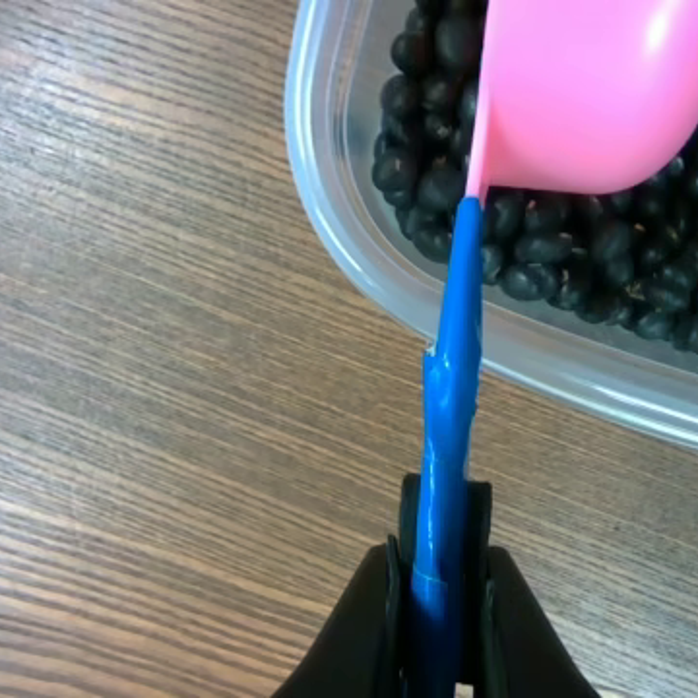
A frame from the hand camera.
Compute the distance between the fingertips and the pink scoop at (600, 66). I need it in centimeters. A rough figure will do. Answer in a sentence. The separation between the fingertips and the pink scoop at (600, 66) measures 9 cm.
